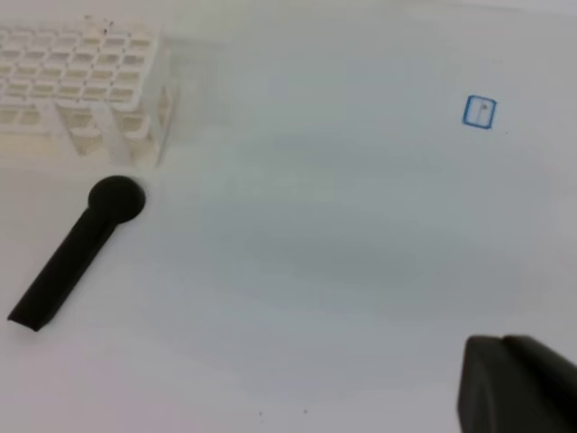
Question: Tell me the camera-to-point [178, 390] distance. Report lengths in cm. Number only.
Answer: 35.6

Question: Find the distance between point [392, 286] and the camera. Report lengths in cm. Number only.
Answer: 39.8

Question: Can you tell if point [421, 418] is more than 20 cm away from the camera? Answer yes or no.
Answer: Yes

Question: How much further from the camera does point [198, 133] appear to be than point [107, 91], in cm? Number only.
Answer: 7.4

